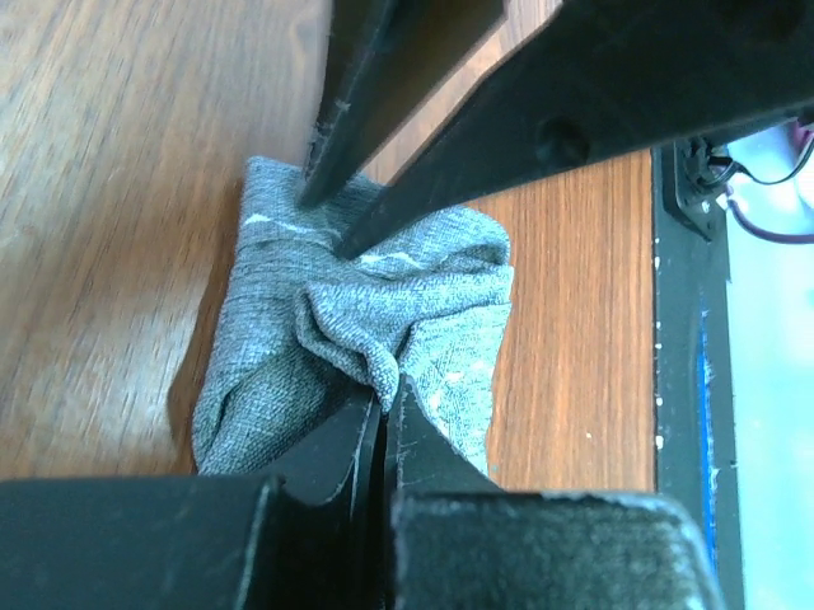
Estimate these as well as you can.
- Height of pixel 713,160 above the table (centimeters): 1.7
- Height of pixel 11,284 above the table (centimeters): 0.0
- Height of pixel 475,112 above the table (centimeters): 8.7
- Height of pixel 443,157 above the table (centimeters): 7.6
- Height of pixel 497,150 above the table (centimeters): 8.8
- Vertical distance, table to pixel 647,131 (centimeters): 11.1
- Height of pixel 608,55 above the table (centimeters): 11.1
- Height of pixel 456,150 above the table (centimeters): 7.9
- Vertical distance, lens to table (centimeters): 13.2
